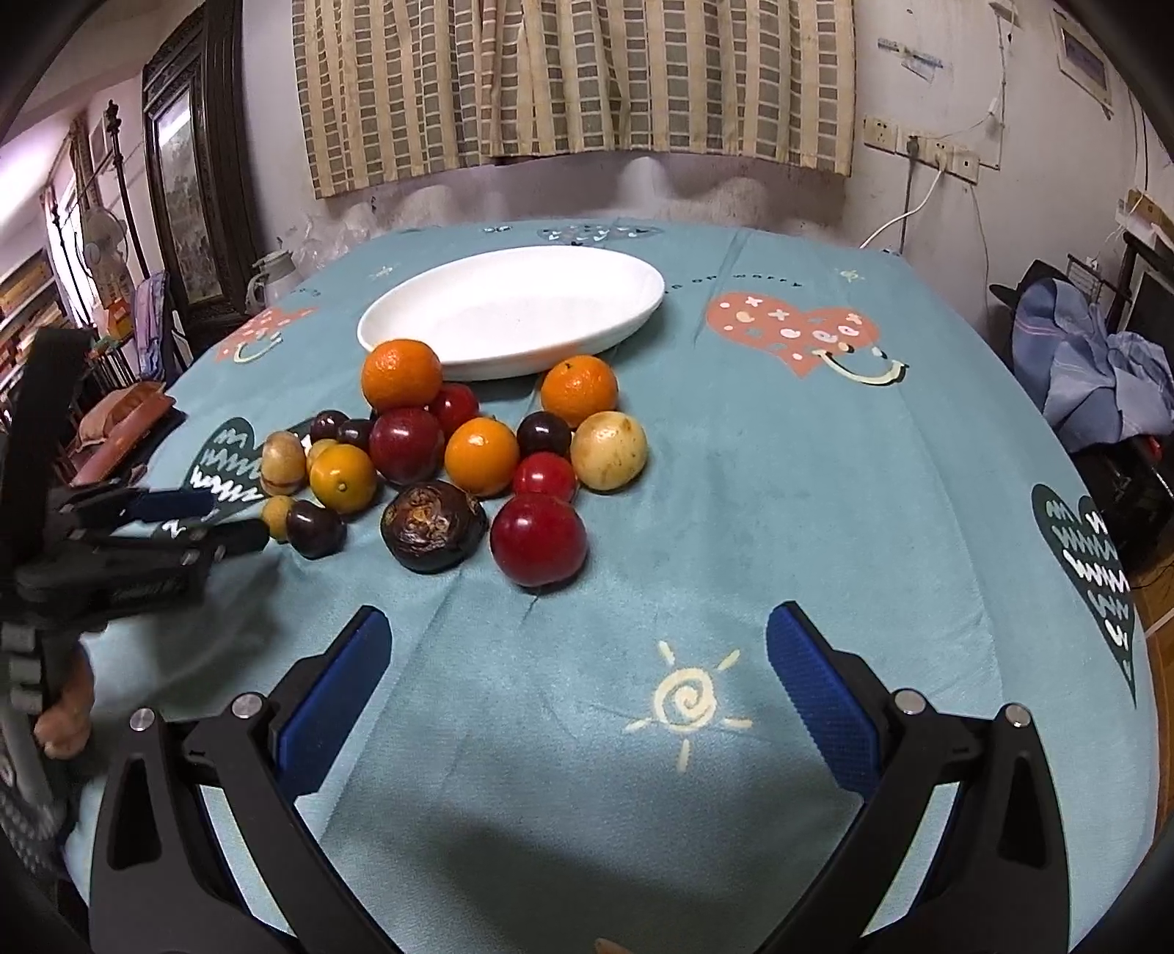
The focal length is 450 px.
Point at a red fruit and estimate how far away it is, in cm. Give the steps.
Position in the image: (536, 534)
Opposite edges: (490, 540), (586, 540)
Apparent size = 586 - 490 = 96 px
Actual size ≈ 3.8 cm
Distance = focal length * actual size / apparent size = 450 * 3.8 / 96 = 17.8 cm
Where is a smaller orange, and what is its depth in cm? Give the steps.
Position in the image: (483, 455)
Opposite edges: (448, 444), (515, 468)
Apparent size = sqrt((515 - 448)^2 + (468 - 444)^2) = 71 px
Actual size ≈ 3.5 cm
Distance = focal length * actual size / apparent size = 450 * 3.5 / 71 = 22.2 cm
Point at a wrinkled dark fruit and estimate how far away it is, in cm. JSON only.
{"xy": [434, 525], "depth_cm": 19.1}
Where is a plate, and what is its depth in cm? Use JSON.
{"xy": [507, 312], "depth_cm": 37.7}
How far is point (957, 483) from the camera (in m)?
0.198
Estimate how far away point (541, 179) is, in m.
0.980
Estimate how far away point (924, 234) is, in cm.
75.5
